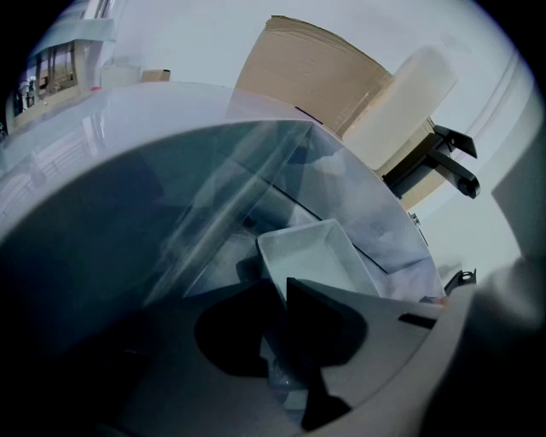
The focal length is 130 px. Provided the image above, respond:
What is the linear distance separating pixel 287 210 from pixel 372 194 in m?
0.149

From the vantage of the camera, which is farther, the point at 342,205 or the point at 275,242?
the point at 342,205

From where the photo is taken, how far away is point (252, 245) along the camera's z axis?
0.158 metres

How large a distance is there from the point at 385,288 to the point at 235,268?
0.361 metres

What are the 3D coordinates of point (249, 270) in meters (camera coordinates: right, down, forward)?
(-0.029, 0.061, 0.139)

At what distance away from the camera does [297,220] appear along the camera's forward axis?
8.88 inches

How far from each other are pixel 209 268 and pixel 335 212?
22.4cm

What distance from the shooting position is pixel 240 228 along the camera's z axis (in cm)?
16.3

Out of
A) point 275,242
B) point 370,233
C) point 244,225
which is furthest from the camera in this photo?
point 370,233

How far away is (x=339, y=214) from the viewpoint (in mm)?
231

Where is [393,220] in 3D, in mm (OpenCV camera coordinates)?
(221, 7, 190)

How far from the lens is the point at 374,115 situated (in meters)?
0.114

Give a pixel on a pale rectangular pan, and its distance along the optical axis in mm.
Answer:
(317,253), 194 mm

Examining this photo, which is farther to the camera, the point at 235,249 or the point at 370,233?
the point at 370,233

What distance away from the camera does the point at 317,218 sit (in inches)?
10.09

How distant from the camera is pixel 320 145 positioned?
169 millimetres

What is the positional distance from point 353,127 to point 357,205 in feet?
0.417

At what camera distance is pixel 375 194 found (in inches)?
7.03

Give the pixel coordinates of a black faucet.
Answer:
(444,161)
